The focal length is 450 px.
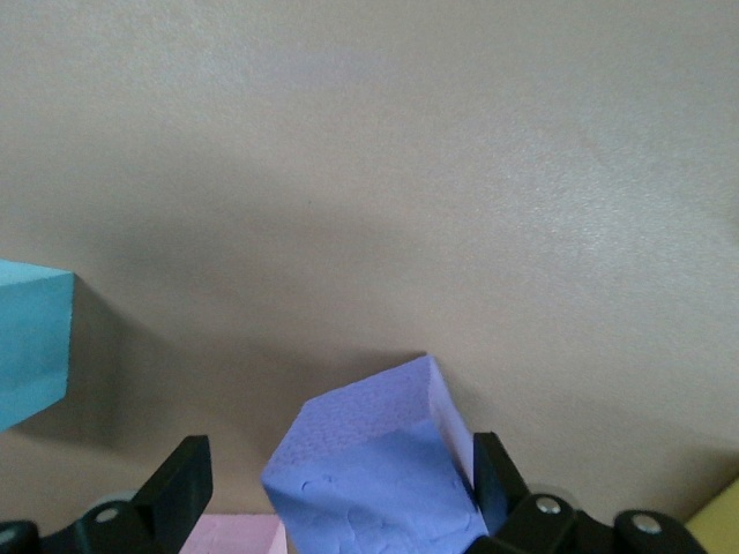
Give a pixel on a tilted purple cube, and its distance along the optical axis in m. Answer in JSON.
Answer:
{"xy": [381, 473], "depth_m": 0.128}

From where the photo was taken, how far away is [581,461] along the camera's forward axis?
7.48 inches

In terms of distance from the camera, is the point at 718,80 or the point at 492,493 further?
the point at 718,80

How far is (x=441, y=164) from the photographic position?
176 mm

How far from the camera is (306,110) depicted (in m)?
0.176

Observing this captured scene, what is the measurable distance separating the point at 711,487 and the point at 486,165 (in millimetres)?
166

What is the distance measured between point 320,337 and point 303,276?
0.088 ft

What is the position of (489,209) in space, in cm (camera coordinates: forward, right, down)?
(17.7, 4.6, -2.8)

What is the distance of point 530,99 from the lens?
17.0 cm

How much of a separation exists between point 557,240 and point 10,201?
0.747 feet

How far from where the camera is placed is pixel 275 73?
17.4 cm

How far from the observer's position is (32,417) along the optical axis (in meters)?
0.203

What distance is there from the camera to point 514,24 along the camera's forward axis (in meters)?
0.167

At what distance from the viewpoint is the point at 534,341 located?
18.4 centimetres

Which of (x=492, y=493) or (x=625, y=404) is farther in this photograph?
(x=625, y=404)

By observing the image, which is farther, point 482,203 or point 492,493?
point 482,203

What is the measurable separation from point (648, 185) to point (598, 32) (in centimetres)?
6.0

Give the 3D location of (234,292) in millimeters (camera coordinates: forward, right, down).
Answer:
(188, -58, 6)
